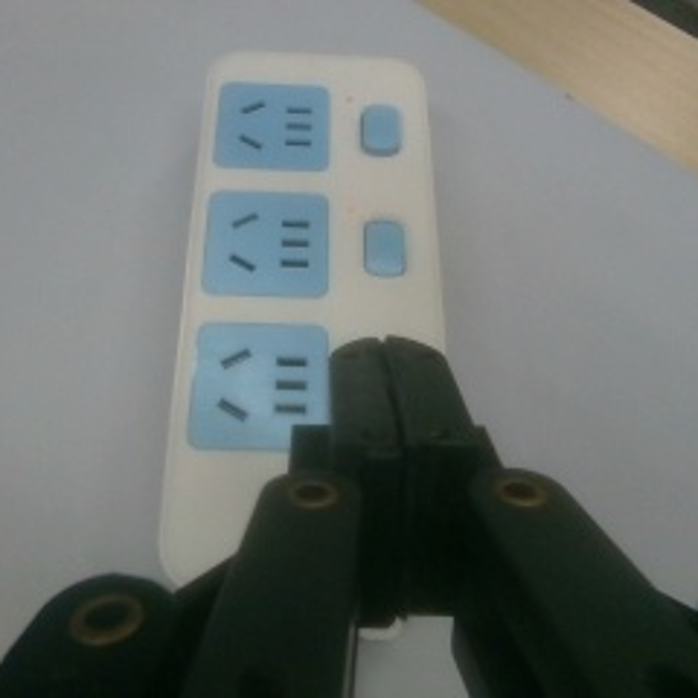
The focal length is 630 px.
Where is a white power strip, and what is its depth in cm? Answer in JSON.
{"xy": [315, 269], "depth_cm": 17.6}
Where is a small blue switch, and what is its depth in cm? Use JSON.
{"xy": [379, 117], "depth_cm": 19.8}
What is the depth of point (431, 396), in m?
0.09
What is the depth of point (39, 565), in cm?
16.9
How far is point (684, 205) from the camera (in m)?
0.23
